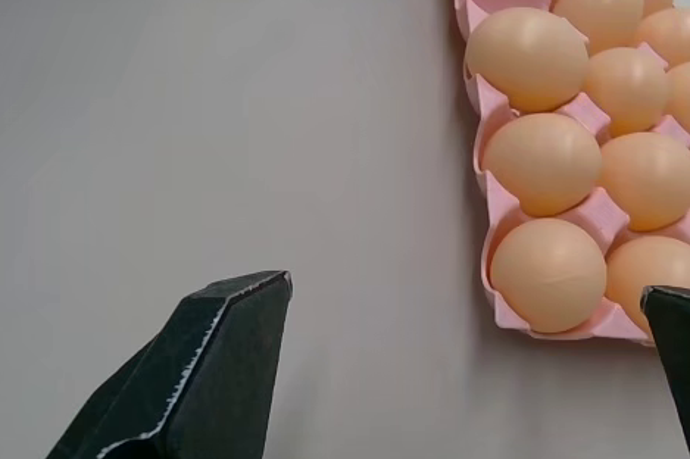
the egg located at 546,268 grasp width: 1.5 inches.
